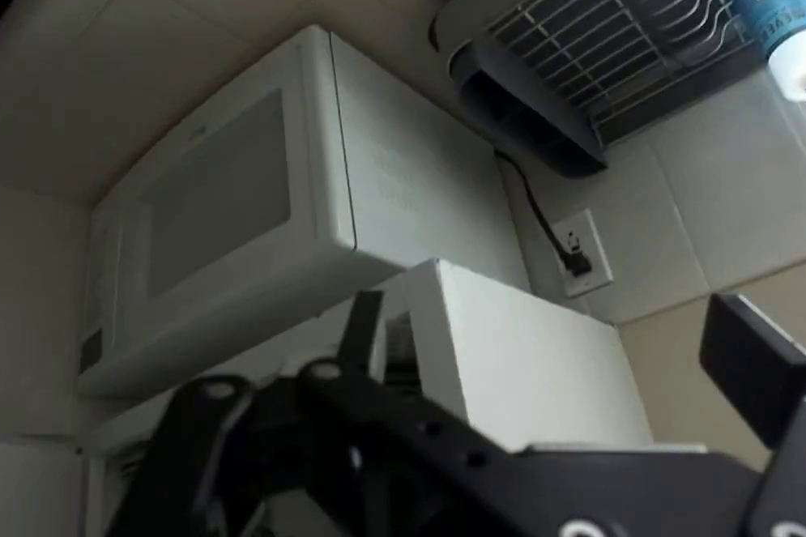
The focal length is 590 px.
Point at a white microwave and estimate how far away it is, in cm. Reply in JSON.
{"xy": [317, 183], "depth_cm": 58.7}
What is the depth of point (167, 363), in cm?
74.0
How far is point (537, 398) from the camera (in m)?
0.528
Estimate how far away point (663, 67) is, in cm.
79.5
